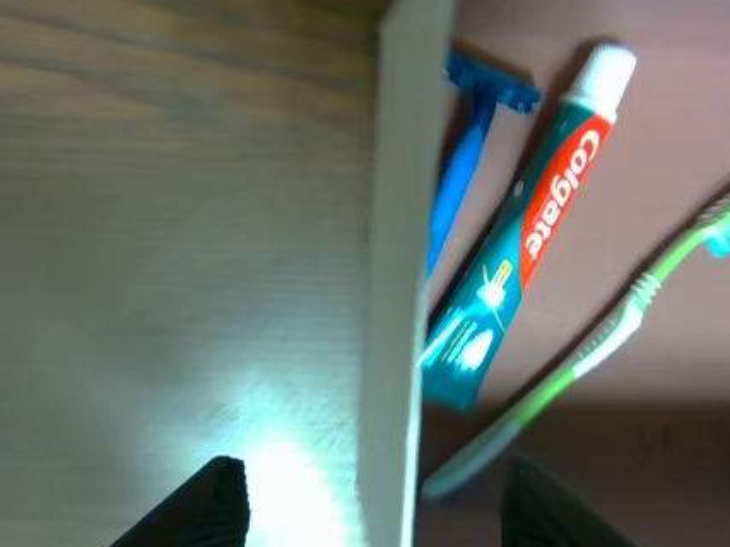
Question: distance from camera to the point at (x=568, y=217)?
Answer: 0.227 metres

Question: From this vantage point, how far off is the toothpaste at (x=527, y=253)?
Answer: 0.208 metres

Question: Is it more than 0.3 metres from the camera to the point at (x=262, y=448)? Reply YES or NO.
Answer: NO

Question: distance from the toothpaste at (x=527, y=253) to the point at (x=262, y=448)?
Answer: 0.133 metres

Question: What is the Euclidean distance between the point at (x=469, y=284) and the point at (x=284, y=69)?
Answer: 0.105 metres

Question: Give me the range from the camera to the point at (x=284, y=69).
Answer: 0.203 metres

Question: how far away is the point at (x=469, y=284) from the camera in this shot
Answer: 0.212 metres

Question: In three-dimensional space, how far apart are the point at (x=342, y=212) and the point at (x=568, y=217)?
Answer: 0.092 metres

